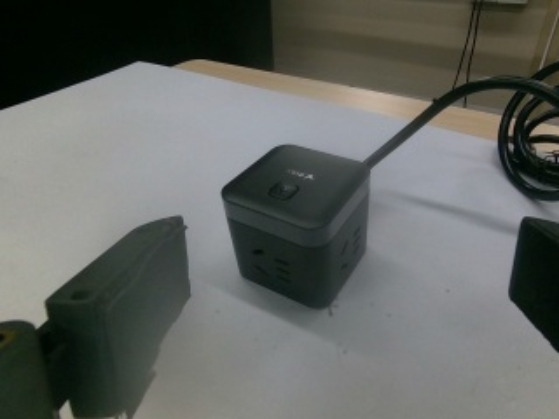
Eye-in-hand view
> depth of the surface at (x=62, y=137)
It's 0.389 m away.
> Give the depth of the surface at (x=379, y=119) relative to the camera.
Roughly 0.357 m.
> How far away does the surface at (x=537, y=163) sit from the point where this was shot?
That's 0.251 m.
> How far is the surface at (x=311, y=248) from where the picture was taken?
Roughly 0.168 m.
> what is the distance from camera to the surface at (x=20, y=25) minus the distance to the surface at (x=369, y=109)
It's 0.198 m farther away.
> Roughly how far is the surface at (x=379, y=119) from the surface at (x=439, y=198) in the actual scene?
About 0.129 m apart.
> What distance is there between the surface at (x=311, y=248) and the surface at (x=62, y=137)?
My estimate is 0.327 m.
